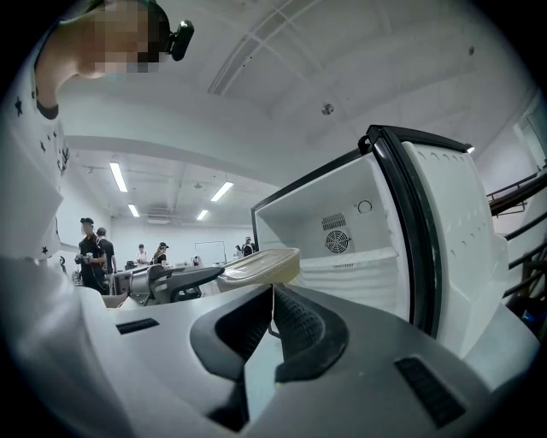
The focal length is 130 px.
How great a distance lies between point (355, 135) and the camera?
99.42 inches

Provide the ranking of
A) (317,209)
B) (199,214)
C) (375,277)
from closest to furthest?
1. (375,277)
2. (317,209)
3. (199,214)

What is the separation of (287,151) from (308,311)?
2592mm

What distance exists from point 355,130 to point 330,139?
64.7 cm

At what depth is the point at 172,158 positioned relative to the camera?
1097 millimetres

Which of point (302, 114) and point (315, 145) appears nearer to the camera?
point (302, 114)

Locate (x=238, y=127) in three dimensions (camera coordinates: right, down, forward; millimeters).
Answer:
(-512, -1333, 1627)

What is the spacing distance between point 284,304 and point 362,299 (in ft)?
1.432

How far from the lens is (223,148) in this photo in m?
1.388

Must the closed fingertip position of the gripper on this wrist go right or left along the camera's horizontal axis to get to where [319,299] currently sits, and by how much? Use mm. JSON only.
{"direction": "right", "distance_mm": 37}

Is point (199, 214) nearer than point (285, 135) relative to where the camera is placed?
No

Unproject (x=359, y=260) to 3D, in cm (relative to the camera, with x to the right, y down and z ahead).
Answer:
(18.7, 9.1, 24.5)

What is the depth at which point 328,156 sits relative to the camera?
3.142 metres

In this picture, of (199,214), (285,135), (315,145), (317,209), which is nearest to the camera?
(317,209)

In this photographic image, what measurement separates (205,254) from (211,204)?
5.748 feet

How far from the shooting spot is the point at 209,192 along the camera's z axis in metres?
3.567

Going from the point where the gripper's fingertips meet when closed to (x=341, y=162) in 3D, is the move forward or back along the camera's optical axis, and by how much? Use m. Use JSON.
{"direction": "forward", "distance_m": 0.131}

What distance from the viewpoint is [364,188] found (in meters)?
0.332

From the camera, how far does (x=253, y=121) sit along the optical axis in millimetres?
1865

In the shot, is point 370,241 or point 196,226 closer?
point 370,241

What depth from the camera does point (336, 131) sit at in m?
2.432

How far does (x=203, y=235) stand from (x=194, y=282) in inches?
205.68

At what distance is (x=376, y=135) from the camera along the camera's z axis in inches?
5.96

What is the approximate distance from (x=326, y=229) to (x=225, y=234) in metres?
5.032

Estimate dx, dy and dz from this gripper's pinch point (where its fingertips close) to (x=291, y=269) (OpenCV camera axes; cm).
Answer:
(3.9, 4.1, 12.2)

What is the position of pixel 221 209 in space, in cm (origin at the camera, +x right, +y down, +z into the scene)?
(-188.6, -35.6, 447.4)

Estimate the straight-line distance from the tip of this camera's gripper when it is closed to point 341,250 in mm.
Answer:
391
